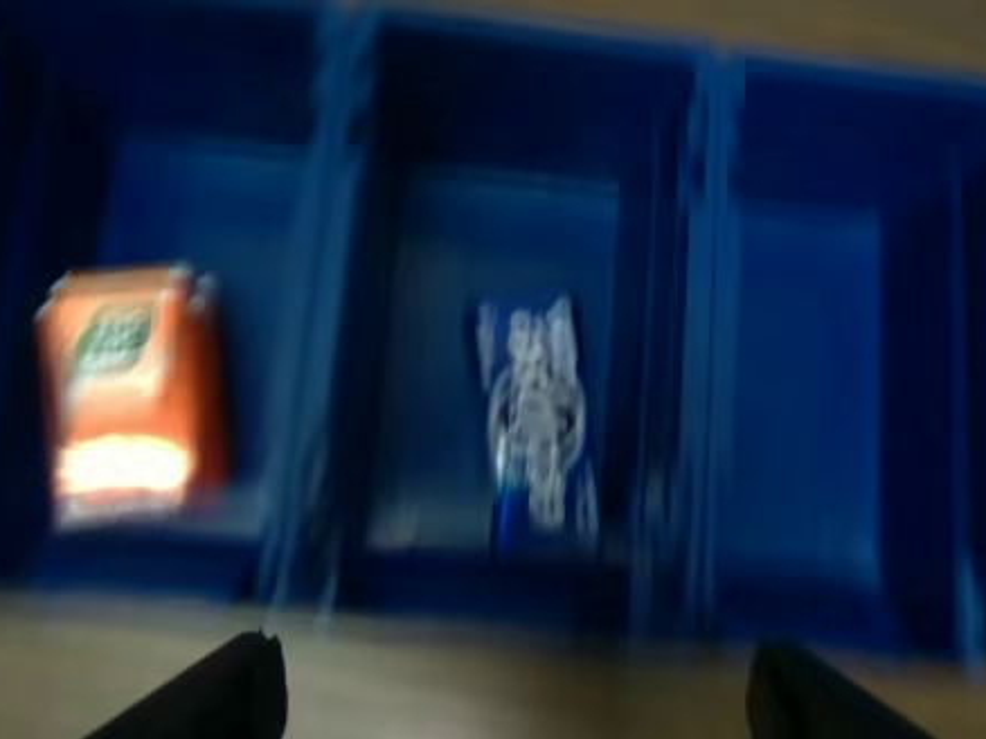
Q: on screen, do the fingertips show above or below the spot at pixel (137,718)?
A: above
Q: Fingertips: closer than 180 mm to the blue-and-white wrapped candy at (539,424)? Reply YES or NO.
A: YES
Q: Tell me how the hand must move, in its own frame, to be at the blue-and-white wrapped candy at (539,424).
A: right by 2 mm; down by 40 mm; forward by 131 mm
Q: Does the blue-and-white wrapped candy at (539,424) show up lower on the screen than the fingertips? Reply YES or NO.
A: NO
